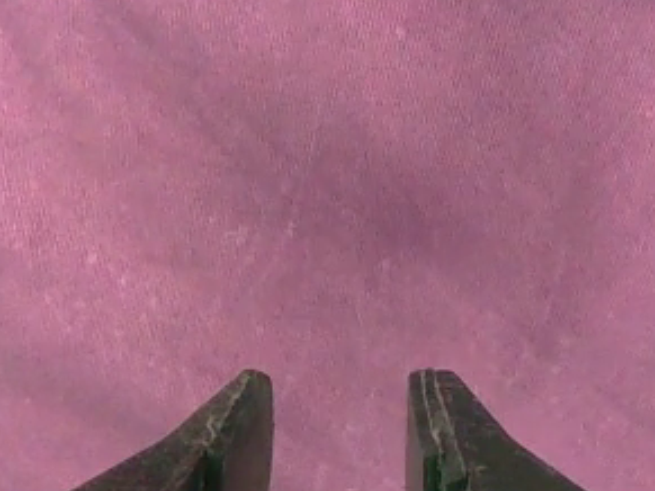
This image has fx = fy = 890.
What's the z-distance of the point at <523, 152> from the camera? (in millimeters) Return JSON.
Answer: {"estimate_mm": 166}
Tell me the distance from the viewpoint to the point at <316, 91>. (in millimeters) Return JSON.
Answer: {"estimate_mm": 170}
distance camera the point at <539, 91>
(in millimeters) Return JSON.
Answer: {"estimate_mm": 161}
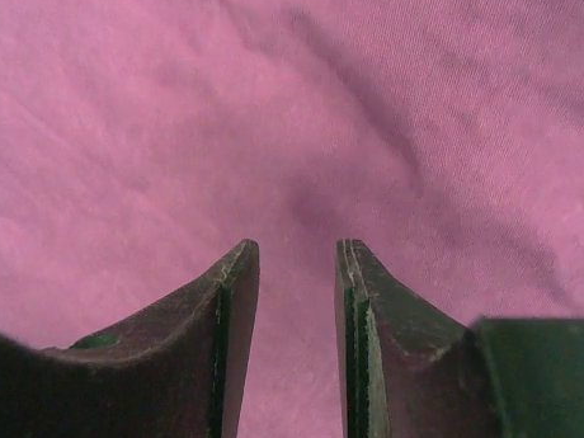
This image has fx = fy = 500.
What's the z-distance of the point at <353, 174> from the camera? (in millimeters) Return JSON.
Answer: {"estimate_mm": 169}
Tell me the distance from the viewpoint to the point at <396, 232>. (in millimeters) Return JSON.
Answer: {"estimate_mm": 174}
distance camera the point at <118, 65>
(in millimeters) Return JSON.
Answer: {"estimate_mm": 174}
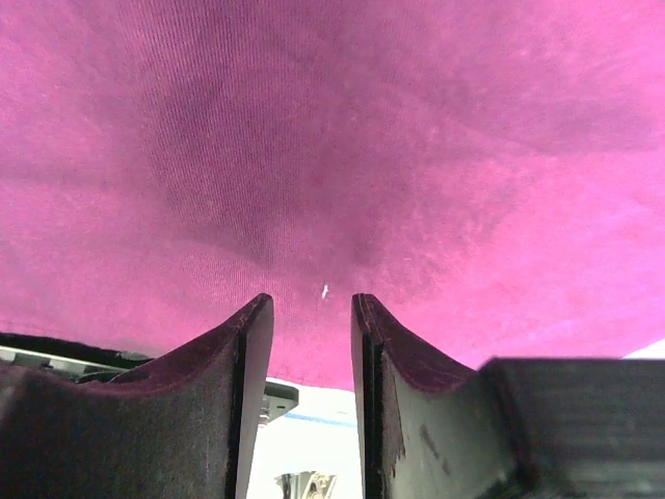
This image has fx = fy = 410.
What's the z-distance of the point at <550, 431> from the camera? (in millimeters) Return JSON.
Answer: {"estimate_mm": 31}
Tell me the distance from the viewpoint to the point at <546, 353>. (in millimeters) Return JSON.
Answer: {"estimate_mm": 233}
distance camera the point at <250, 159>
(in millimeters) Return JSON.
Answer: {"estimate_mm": 118}
